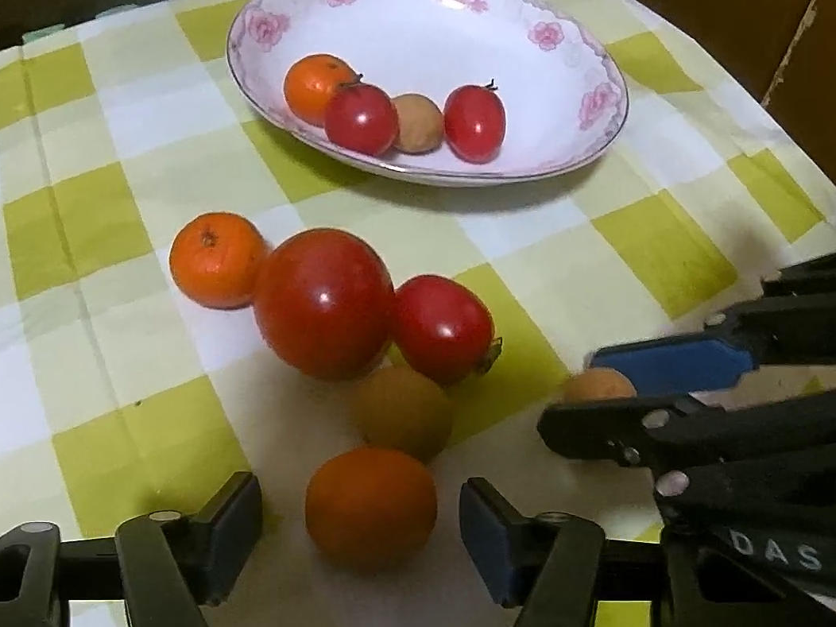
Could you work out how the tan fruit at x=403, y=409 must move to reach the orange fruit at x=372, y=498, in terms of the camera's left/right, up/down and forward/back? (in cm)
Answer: 0.9 left; 2.0 down; 2.0 back
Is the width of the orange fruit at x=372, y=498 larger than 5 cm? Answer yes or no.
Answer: No
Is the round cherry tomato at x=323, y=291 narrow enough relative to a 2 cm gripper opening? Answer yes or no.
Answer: No
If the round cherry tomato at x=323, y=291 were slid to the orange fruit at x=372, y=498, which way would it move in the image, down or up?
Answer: down
